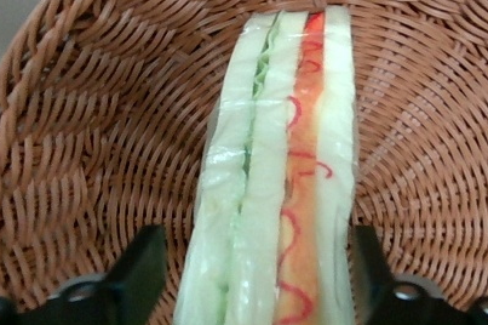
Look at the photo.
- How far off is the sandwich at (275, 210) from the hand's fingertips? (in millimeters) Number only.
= 30
